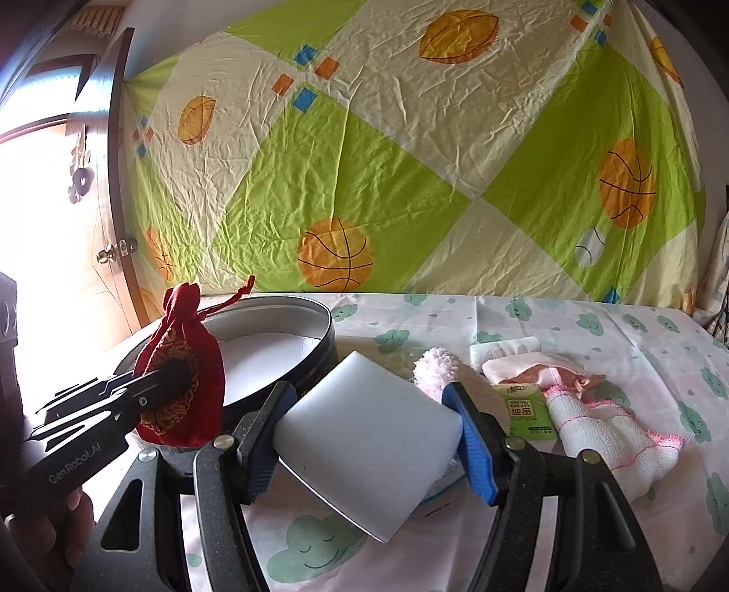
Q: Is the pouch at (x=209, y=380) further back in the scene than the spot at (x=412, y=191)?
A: No
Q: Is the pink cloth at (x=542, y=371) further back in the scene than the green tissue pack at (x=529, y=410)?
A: Yes
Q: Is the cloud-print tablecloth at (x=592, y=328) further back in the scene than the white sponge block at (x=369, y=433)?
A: Yes
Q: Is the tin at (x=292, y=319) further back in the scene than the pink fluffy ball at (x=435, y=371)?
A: Yes
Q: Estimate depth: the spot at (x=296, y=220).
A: Close to 47.8 centimetres.
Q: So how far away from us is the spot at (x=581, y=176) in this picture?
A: 31.6 centimetres, roughly.
